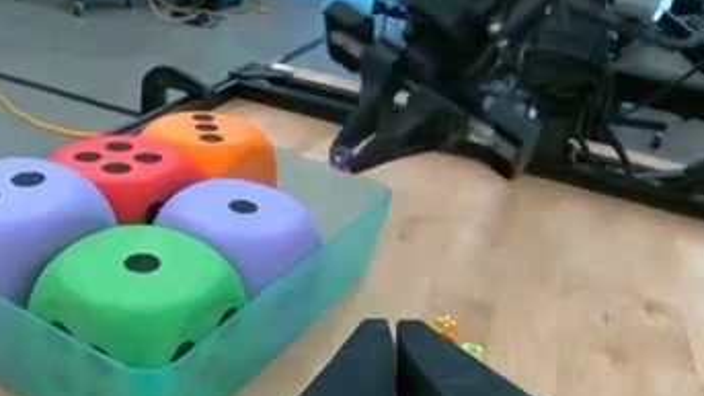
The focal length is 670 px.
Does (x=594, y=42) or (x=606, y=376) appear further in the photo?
(x=594, y=42)

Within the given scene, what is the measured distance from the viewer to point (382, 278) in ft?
1.608

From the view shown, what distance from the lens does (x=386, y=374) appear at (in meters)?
0.084

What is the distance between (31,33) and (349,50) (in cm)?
364.6

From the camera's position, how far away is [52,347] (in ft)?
0.944

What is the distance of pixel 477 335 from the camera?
44.6cm

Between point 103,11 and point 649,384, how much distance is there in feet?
14.460

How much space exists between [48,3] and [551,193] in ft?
14.210

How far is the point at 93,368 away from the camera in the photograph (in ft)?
0.925

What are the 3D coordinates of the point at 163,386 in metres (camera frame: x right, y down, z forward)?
(-0.083, 0.083, 0.285)

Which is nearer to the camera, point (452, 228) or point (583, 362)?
point (583, 362)

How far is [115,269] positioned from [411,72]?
10.14 inches

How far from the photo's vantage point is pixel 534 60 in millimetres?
704

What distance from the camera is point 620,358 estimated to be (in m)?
0.450

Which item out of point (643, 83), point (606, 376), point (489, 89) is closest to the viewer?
point (606, 376)

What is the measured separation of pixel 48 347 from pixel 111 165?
0.132 m

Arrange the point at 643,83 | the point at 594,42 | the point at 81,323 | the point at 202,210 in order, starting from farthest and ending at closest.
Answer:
the point at 643,83 → the point at 594,42 → the point at 202,210 → the point at 81,323

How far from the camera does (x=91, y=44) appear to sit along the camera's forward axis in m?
3.594

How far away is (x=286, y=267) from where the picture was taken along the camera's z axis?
0.368m

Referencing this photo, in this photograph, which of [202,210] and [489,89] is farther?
[489,89]

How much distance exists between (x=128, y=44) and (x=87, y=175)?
3605 millimetres

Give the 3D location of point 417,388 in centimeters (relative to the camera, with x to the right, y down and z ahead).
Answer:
(0.9, 2.5, 8.6)

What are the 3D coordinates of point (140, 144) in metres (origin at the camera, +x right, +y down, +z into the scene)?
(-0.135, -0.034, 0.421)
